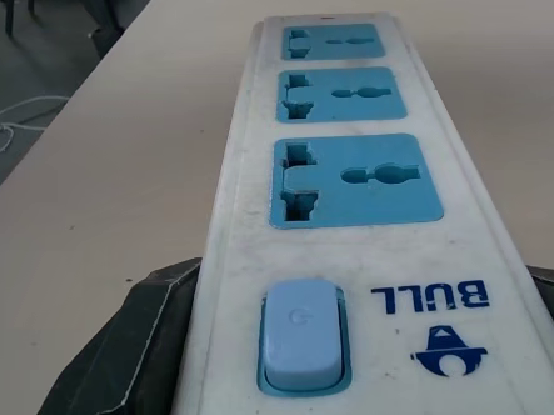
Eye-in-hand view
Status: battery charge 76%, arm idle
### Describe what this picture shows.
A white power strip with blue sockets, a blue switch and a dark blue logo lies on a pale table, with dark gripper fingers on either side of it.

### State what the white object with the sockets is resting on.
The white power strip is resting on a pale tabletop.

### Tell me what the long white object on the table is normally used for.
Powering several electrical devices

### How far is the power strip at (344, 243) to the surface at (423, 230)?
14 mm

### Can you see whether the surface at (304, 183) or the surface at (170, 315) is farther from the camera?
the surface at (304, 183)

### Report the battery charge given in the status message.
76%

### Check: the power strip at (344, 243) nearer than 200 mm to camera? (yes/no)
yes

